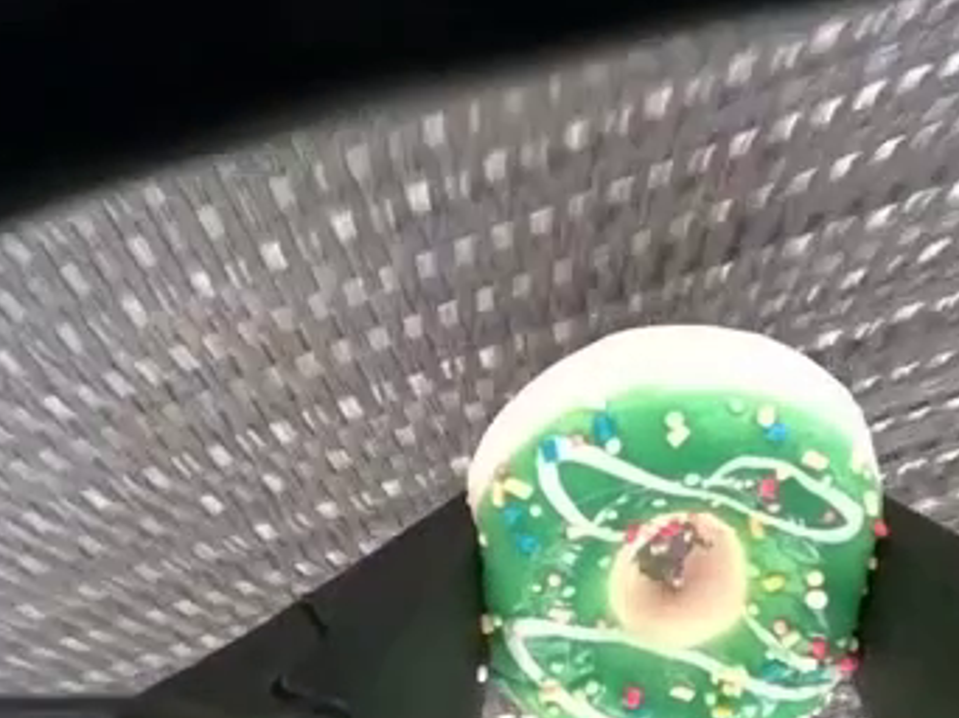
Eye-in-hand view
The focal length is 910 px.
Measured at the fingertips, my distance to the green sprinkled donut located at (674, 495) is 2 centimetres.
